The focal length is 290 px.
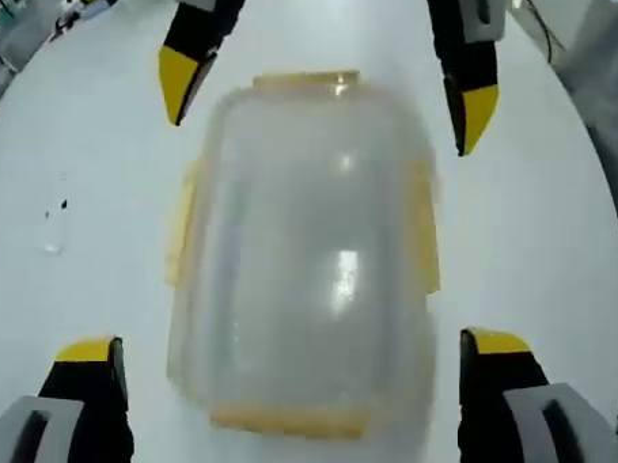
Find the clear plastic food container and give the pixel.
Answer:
(307, 253)

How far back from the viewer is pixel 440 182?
19.9 cm

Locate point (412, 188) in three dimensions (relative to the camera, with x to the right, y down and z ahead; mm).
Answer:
(74, -30, 196)

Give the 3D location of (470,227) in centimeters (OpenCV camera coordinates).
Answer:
(11.8, -0.1, 18.7)

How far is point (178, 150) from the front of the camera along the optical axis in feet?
0.75

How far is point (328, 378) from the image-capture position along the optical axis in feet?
0.52

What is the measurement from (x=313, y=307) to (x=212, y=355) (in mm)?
73

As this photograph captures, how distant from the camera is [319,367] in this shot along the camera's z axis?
161mm

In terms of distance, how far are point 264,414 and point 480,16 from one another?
9.22 inches

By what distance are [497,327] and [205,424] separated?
0.21 metres

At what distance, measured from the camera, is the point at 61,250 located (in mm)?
207

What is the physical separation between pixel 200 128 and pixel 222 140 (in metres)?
0.03

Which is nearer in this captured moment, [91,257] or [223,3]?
[223,3]

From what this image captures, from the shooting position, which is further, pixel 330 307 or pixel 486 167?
pixel 486 167

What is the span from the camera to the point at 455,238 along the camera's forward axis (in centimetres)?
18.6

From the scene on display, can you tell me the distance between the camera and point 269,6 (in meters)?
0.30

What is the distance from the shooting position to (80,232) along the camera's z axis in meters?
0.21

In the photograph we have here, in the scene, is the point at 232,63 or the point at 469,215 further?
the point at 232,63
